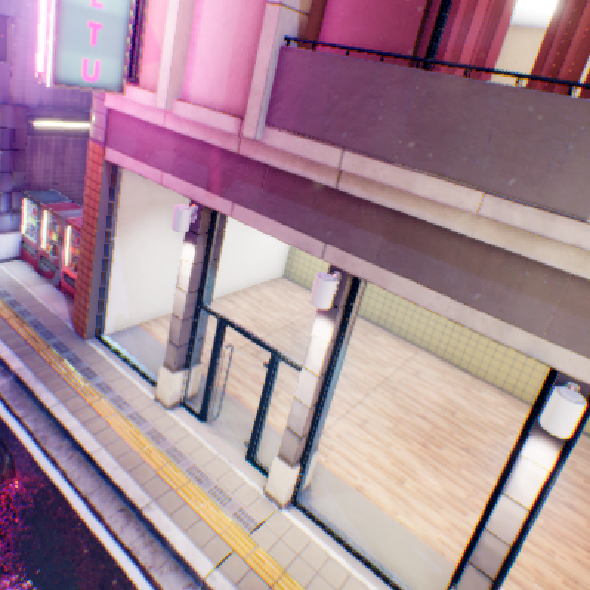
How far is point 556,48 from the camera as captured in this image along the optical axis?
18.7ft

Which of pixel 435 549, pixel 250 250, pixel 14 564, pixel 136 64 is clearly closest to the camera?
pixel 14 564

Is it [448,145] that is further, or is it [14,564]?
[14,564]

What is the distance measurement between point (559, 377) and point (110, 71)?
25.0ft

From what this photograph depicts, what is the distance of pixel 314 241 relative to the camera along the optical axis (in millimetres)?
6622

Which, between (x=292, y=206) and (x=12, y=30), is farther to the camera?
(x=12, y=30)

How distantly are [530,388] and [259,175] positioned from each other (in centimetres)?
971

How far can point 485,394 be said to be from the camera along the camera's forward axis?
12979 millimetres

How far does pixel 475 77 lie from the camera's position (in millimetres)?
6280

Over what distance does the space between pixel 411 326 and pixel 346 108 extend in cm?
962

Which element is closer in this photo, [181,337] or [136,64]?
[136,64]

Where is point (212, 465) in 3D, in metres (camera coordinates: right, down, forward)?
(-1.47, 2.88, 8.61)

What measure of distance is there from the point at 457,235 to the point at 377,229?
0.98 m

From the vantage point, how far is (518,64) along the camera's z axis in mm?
10829

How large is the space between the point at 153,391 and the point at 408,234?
6.47 metres

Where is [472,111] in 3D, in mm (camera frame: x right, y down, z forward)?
(1848, -1941, 4877)

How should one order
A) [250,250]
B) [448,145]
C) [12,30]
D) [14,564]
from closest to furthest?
[448,145] < [14,564] < [12,30] < [250,250]

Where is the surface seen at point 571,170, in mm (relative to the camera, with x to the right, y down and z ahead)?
(2600, -1205, 4554)

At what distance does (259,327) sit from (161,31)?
7965 millimetres

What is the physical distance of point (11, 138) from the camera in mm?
11475

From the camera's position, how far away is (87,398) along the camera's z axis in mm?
9190

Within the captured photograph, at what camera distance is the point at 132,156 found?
8470 mm

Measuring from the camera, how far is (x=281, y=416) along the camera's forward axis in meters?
10.2
